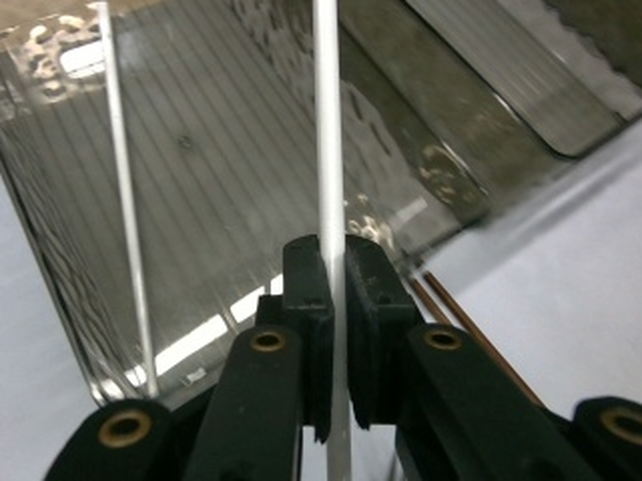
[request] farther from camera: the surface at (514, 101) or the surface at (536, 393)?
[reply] The surface at (514, 101)
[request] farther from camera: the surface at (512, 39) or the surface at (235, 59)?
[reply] The surface at (512, 39)
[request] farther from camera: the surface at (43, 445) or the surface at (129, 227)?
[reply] The surface at (129, 227)
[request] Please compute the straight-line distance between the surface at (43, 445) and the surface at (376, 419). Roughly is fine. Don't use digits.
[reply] One hundred seventy-one millimetres
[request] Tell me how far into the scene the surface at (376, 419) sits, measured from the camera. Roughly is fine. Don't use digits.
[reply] Seventy-nine millimetres
